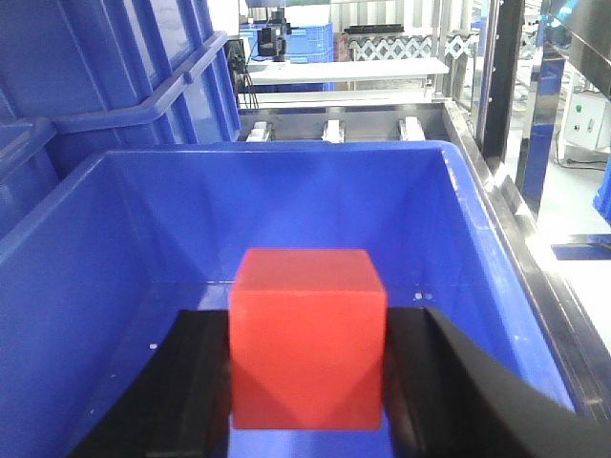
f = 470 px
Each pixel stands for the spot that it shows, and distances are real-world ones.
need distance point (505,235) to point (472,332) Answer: about 29.8 centimetres
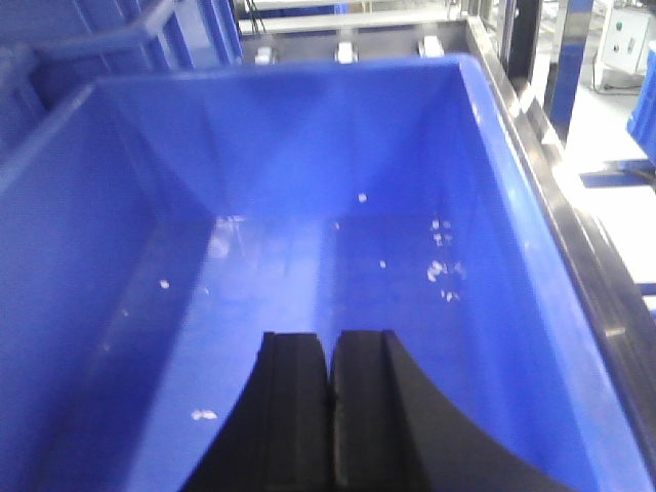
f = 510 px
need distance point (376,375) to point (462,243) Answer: about 37.4 centimetres
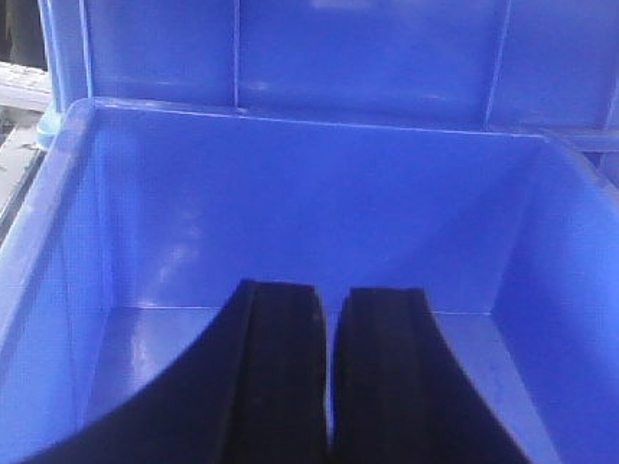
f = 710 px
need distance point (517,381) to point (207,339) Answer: about 47.3 centimetres
